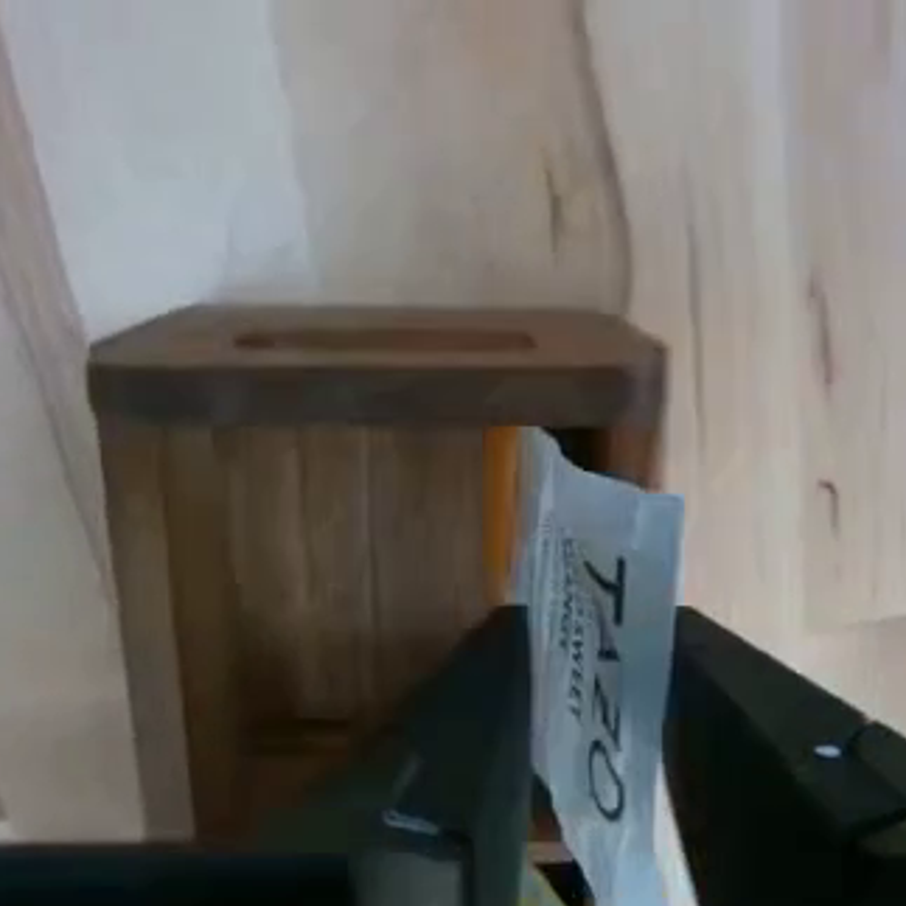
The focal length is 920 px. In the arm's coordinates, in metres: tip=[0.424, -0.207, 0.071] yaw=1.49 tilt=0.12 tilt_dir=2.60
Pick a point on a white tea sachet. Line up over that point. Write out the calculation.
White tea sachet: pixel (596, 699)
Spot straight below the gripper: (608, 658)
Offset right in the image ~ -0.003 m
Offset up in the image ~ 0.001 m
Image right, in the arm's axes = (cos(yaw), sin(yaw)) = (cos(1.49), sin(1.49)) = (0.081, 0.997)
Image up, in the arm's axes = (-sin(yaw), cos(yaw)) = (-0.997, 0.081)
Move = offset right * image right + offset up * image up = -0.003 * (0.081, 0.997) + 0.001 * (-0.997, 0.081) = (-0.001, -0.003) m
New position = tip + move = (0.424, -0.207) + (-0.001, -0.003) = (0.423, -0.210) m
Length of the move = sqrt((-0.001)**2 + (-0.003)**2) = 0.003 m
Lined up before the move (within 0.02 m)? 0.003 < 0.02, so yes
